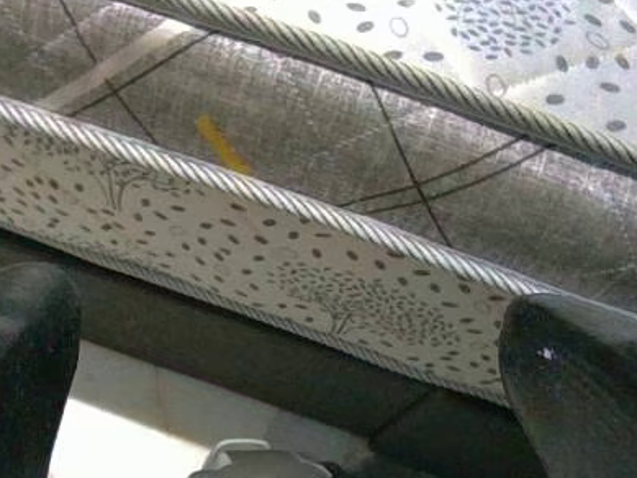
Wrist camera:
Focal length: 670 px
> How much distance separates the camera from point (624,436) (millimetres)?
About 73 millimetres from the camera.
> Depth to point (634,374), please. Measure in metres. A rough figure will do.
About 0.07 metres from the camera.
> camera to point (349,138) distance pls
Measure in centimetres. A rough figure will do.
Looks like 29 centimetres.
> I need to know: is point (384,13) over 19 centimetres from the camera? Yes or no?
yes
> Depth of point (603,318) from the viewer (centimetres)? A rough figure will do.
Depth: 9 centimetres.
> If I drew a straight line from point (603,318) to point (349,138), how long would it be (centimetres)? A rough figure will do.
Straight line: 21 centimetres.
